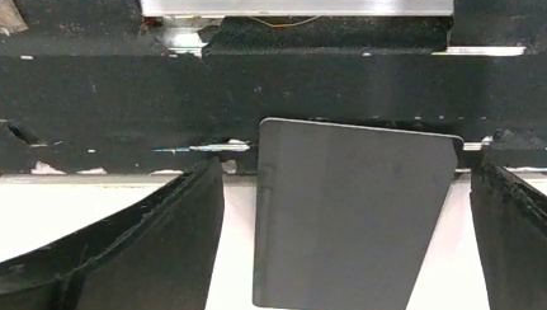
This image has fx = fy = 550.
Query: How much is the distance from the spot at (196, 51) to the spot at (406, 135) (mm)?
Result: Roughly 57 mm in a straight line.
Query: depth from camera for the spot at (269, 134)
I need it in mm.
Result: It's about 145 mm away.
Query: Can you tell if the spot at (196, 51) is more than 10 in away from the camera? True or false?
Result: False.
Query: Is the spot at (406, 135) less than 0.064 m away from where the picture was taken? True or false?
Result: False.
